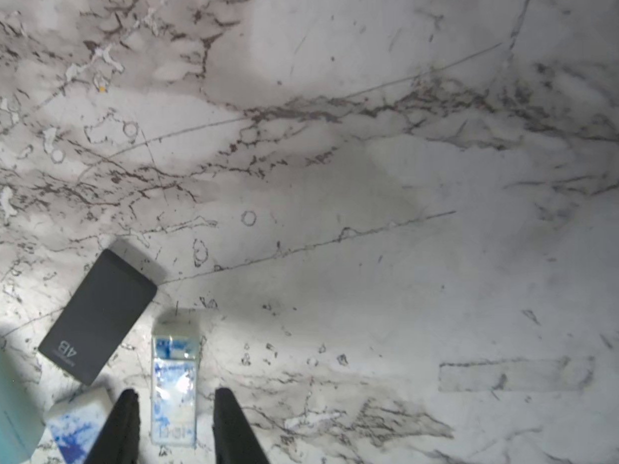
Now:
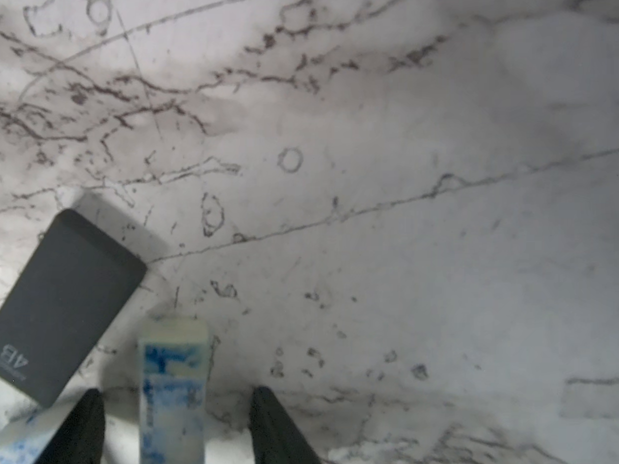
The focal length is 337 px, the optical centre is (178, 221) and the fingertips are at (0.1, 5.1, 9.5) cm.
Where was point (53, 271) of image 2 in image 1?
[96, 291]
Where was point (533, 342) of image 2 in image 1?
[414, 338]
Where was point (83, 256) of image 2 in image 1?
[117, 280]
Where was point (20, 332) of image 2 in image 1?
[72, 332]
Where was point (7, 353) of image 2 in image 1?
[63, 347]
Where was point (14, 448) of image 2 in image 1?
[62, 418]
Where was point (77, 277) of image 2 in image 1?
[112, 294]
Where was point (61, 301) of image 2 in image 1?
[101, 310]
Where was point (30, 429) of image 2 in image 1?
[73, 405]
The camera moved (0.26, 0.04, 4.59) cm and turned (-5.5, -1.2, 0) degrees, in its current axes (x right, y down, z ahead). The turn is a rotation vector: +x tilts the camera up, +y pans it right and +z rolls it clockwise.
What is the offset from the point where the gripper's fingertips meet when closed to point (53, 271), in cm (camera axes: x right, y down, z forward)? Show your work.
Match in image 1: (96, 291)
Lens distortion: small
Corrected for the turn = (96, 291) rotated by (5.5, 1.2, 0) degrees = (105, 258)
Disparity in x = 105 - 53 = 52 px
Pixels from centre = 105 - 178 = -73 px
Depth = (focal length · move right - pixels from centre · move ahead) / disparity = (337 · 0.26 - (-73) · 4.59) / 52 = (87.62 - (-335.07)) / 52 = 422.69 / 52 = 8.1 cm
Right of the camera = (x - centre x) · depth / focal length = (53 - 178) · 8.1 / 337 = -3.0 cm
Down from the camera = (y - centre y) · depth / focal length = (271 - 221) · 8.1 / 337 = 1.2 cm
Offset = (right, down, depth) - fingertips = (-3.0, 1.2, 8.1) - (0.1, 5.1, 9.5) = (-3.1, -3.9, -1.4) cm
Between the fingers? no
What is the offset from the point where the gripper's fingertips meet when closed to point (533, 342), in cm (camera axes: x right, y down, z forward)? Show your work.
Match in image 1: (414, 338)
Lens distortion: small
Corrected for the turn = (414, 338) rotated by (5.5, 1.2, 0) degrees = (418, 304)
Disparity in x = 418 - 533 = -115 px
Pixels from centre = 418 - 178 = 240 px
Depth = (focal length · move right - pixels from centre · move ahead) / disparity = (337 · 0.26 - 240 · 4.59) / (-115) = (87.62 - 1101.6) / (-115) = -1013.98 / (-115) = 8.8 cm
Right of the camera ≈ 9.3 cm
Down from the camera ≈ 3.0 cm
Offset = (right, down, depth) - fingertips = (9.3, 3.0, 8.8) - (0.1, 5.1, 9.5) = (9.2, -2.1, -0.7) cm
Between the fingers? no
